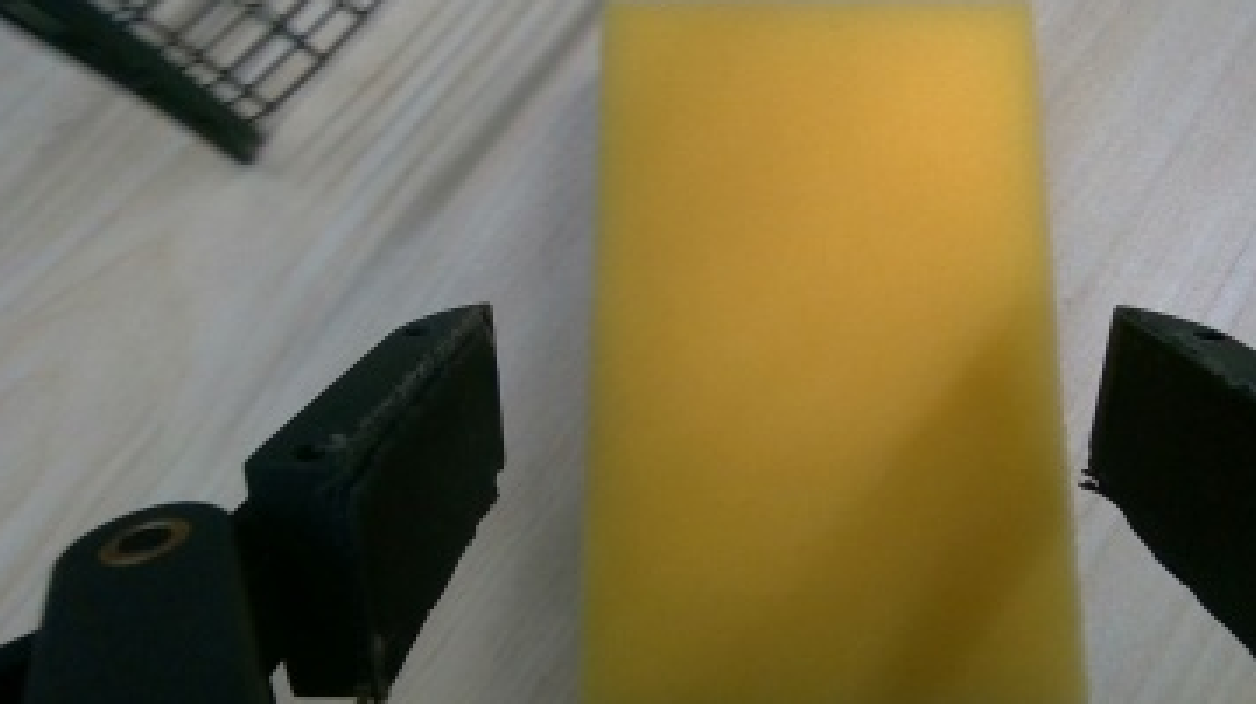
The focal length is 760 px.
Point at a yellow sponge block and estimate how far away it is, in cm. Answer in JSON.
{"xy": [830, 516], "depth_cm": 10.7}
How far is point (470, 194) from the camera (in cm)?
14.7
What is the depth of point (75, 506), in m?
0.14
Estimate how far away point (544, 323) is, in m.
0.14
